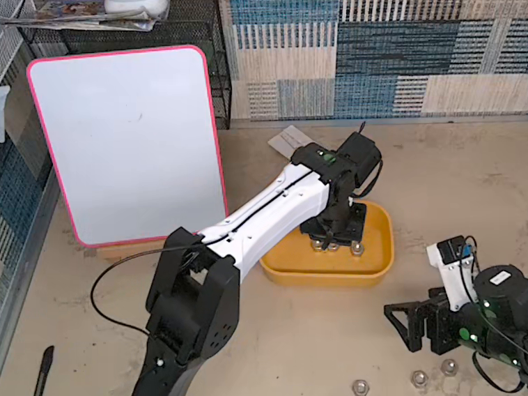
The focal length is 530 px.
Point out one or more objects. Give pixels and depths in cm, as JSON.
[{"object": "magazine on shelf", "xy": [72, 12], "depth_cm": 93.4}, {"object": "clear packet with card", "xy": [286, 143], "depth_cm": 118.0}]
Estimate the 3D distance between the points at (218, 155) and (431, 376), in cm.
51.2
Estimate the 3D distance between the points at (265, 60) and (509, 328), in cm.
74.8
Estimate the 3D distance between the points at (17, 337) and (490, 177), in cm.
96.6
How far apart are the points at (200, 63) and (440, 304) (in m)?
0.513
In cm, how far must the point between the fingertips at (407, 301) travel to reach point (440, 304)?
10.5
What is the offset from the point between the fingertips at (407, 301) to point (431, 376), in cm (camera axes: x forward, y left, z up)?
7.6, -5.5, -14.2
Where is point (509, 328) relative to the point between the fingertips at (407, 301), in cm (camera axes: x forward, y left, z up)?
-19.0, -7.8, 1.5
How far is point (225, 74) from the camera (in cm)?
114.5
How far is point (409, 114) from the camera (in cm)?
126.6
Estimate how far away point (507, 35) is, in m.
1.103
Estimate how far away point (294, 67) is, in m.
1.154
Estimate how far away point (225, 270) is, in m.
0.550
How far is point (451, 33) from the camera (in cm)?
109.7
